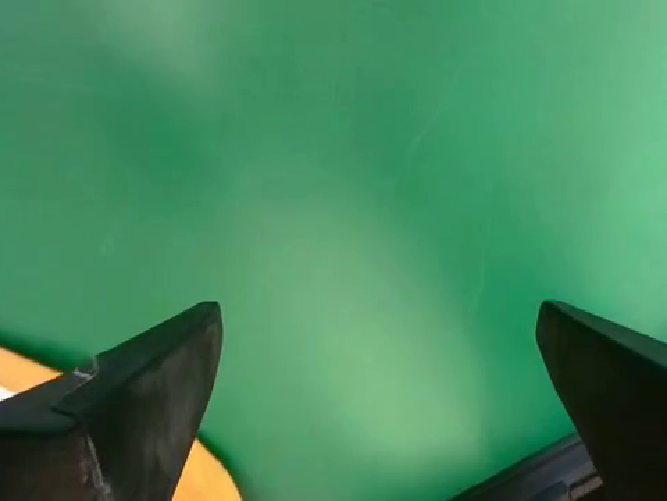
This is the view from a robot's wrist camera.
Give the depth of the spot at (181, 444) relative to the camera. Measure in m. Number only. 0.086
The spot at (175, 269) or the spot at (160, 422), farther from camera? spot at (175, 269)
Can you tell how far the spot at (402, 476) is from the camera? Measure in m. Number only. 0.220
